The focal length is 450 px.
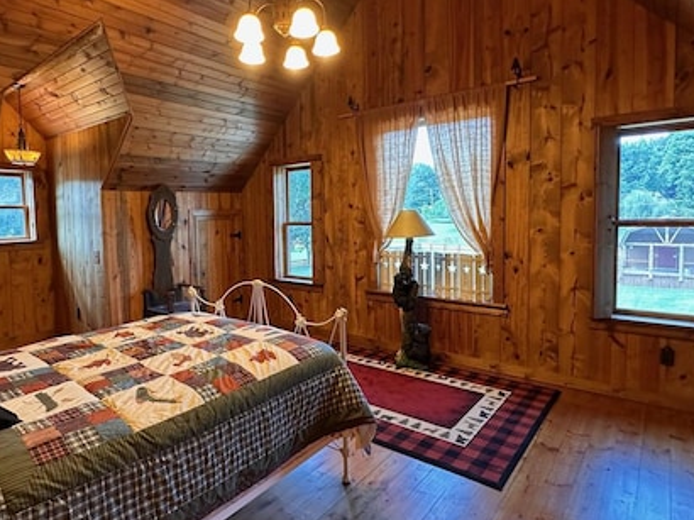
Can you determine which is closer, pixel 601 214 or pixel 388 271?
pixel 601 214

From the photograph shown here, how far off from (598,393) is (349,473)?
2.13m

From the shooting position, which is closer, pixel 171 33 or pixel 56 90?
pixel 171 33

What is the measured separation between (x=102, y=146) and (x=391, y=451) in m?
3.57

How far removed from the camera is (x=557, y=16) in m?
3.46

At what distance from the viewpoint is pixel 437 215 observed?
4.26 m

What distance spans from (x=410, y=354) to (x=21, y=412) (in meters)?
3.11

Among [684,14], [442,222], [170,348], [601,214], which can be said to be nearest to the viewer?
[170,348]

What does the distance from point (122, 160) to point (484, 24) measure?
331 centimetres

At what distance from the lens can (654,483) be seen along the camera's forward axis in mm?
2509

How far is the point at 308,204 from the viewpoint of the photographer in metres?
4.97

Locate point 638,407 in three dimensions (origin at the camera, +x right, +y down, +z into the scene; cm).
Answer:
(198, 101, 341)

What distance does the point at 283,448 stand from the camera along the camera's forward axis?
1877 millimetres

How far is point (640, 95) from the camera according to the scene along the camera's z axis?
3.28 meters

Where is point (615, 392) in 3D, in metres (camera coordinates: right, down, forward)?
(1.91, 0.95, 3.55)

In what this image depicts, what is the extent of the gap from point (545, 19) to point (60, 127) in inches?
181

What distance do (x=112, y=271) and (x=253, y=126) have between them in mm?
2056

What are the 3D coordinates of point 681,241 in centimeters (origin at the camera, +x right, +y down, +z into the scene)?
(226, -14, 338)

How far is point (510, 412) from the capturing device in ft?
10.6

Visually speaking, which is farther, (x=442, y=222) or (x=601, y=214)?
(x=442, y=222)

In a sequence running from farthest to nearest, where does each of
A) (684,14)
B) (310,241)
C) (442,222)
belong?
1. (310,241)
2. (442,222)
3. (684,14)

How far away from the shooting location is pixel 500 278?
3898 millimetres

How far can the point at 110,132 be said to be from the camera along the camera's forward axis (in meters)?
3.80
